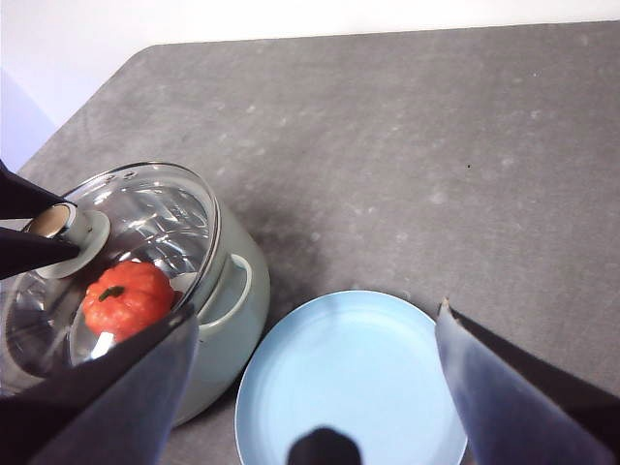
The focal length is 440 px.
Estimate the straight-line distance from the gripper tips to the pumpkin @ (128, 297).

Approx. 31.3 centimetres

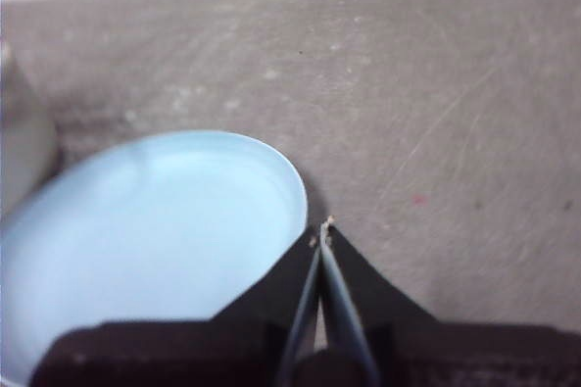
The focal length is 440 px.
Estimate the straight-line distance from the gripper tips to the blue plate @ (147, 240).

Approx. 20.4 centimetres

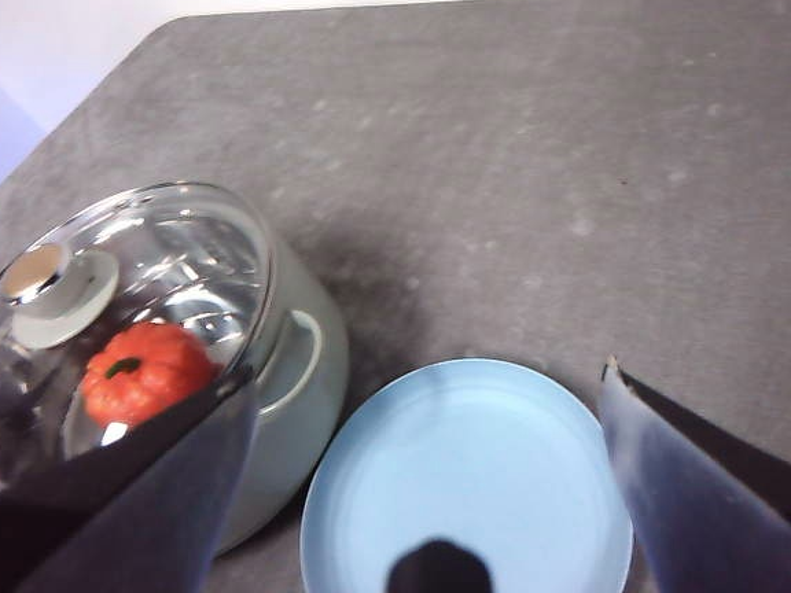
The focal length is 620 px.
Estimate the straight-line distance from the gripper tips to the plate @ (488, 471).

Approx. 29.1 centimetres

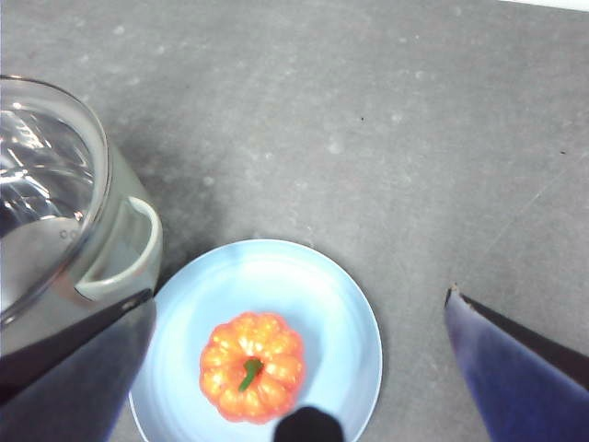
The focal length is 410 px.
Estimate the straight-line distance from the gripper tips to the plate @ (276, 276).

Approx. 25.5 centimetres

